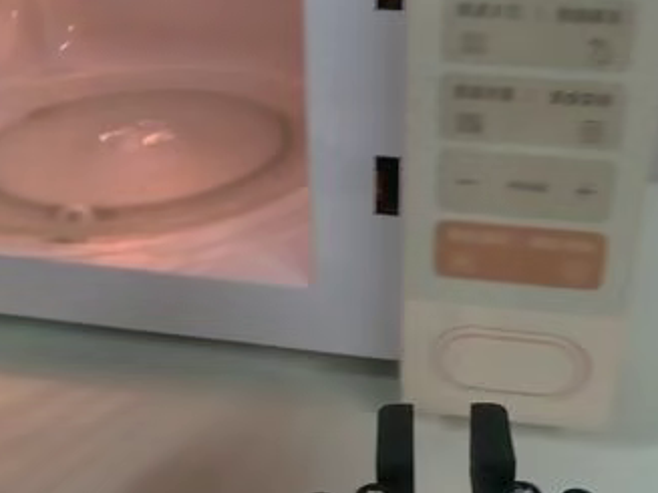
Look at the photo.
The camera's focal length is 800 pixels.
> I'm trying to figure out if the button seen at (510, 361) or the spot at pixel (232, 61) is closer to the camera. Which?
The button seen at (510, 361).
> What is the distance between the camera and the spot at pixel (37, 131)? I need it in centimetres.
Around 48.9 centimetres.
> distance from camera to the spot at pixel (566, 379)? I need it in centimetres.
Around 28.5 centimetres.
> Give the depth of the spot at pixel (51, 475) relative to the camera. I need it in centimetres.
Around 31.3 centimetres.
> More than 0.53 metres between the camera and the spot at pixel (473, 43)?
No.
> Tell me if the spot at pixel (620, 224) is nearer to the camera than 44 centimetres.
Yes.
